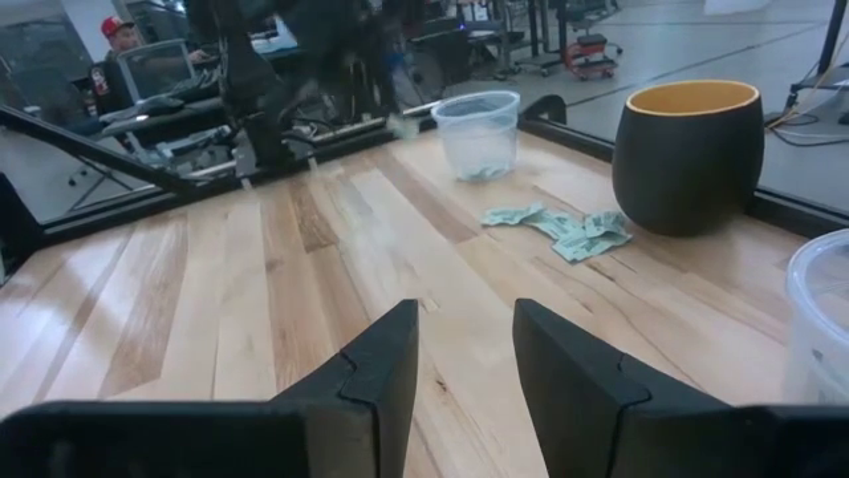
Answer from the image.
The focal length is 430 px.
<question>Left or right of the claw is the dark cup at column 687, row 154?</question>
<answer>Right.</answer>
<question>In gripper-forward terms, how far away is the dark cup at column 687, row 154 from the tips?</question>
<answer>Approximately 0.210m.</answer>
